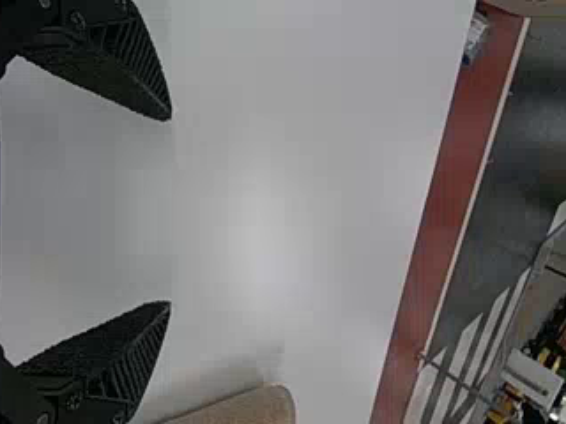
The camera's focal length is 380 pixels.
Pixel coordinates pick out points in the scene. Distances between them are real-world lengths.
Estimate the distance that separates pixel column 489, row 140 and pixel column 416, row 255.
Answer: 101.4cm
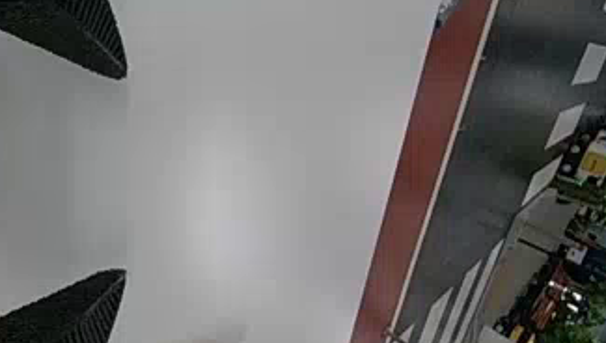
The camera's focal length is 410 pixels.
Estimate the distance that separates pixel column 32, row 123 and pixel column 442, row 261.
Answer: 422.2cm
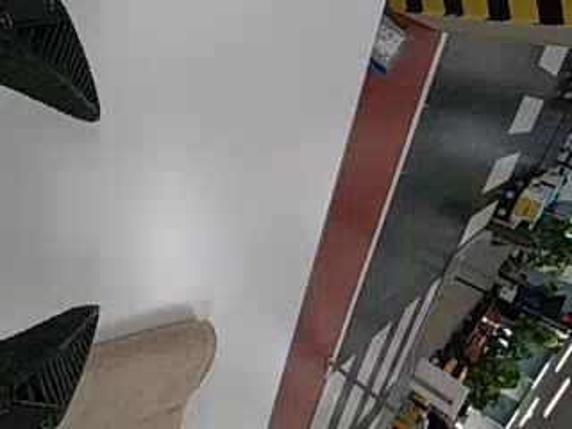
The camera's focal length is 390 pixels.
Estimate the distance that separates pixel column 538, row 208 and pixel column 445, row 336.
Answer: 336.8cm
